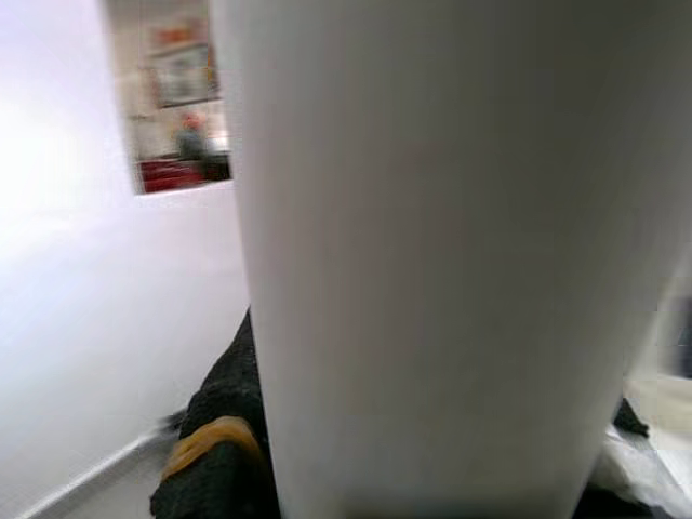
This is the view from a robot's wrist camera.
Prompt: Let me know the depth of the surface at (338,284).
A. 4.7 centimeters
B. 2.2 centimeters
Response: A. 4.7 centimeters

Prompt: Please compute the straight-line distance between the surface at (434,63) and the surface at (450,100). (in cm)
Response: 0.4 centimeters

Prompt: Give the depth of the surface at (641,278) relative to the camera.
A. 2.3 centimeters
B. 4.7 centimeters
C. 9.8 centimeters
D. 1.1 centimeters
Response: B. 4.7 centimeters

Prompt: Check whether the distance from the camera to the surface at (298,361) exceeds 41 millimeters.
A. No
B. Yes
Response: B. Yes

